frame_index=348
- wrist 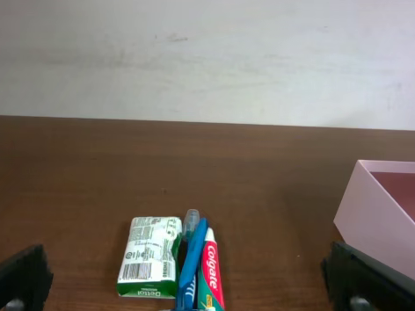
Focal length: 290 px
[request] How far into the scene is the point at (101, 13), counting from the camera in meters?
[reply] 0.516 m
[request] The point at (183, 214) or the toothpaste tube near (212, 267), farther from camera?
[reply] the point at (183, 214)
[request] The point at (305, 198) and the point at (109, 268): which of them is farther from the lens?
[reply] the point at (305, 198)
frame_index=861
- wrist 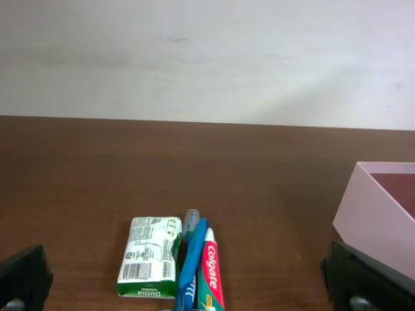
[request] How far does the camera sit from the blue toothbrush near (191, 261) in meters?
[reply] 0.268 m
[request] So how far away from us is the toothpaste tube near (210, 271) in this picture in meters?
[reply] 0.268 m
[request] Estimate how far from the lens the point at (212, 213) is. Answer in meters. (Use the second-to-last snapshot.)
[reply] 0.370 m
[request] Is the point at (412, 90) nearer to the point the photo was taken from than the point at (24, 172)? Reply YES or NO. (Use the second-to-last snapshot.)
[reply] NO
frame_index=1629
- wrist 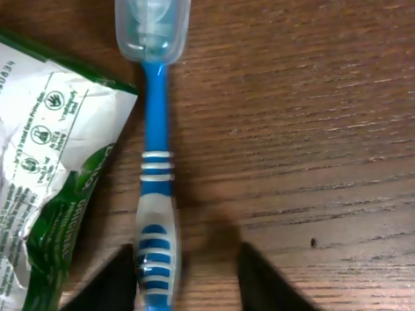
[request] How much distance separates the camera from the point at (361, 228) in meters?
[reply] 0.096 m
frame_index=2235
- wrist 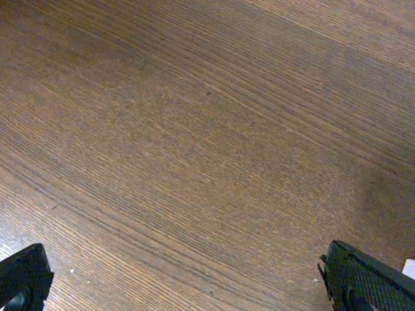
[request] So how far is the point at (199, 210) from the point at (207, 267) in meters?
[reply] 0.049 m
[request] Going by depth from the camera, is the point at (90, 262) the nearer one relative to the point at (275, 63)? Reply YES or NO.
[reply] YES
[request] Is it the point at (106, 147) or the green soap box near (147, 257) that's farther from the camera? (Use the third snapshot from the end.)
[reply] the point at (106, 147)
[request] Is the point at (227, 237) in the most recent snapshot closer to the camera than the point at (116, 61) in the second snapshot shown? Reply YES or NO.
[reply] YES
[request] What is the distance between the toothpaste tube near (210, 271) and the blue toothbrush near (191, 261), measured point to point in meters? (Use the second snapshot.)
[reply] 0.020 m
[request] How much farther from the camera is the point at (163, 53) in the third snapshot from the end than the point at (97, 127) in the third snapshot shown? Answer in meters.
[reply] 0.484 m
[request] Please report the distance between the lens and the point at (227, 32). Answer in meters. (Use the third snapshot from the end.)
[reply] 0.540 m
